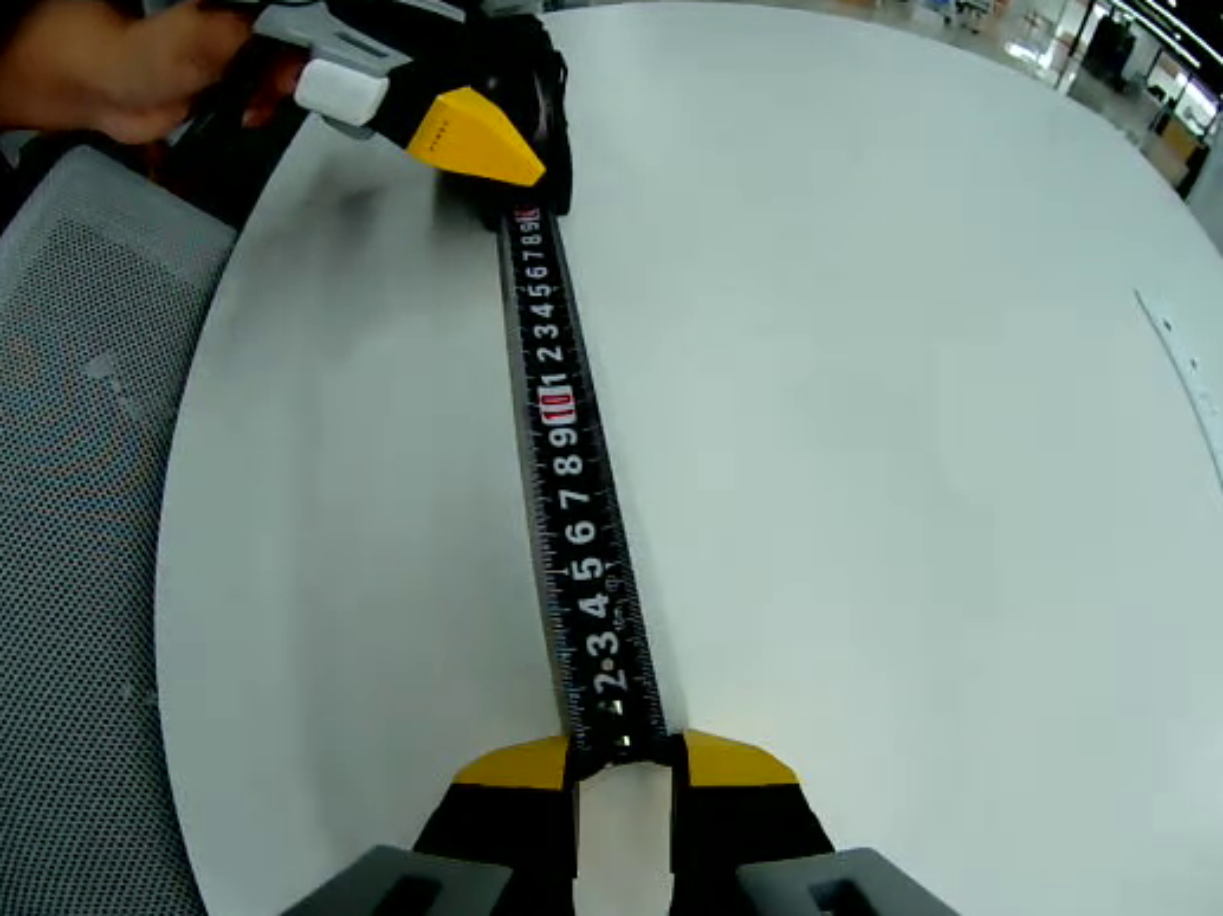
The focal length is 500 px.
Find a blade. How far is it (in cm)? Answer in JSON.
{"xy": [568, 550], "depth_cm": 12.0}
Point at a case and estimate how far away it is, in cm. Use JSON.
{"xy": [512, 86], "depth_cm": 14.2}
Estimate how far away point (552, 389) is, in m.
0.137
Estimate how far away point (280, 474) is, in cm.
15.6
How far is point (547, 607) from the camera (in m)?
0.121
